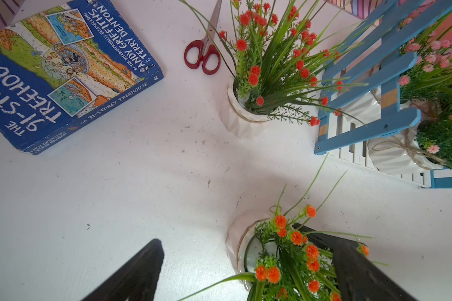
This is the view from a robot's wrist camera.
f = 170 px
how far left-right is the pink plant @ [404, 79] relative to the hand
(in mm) 195 mm to the right
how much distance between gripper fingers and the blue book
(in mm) roughly 318 mm
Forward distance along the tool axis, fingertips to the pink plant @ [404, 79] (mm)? roughly 164 mm
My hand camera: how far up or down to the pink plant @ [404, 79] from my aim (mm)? 65 mm up
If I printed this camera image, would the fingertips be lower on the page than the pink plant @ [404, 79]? yes
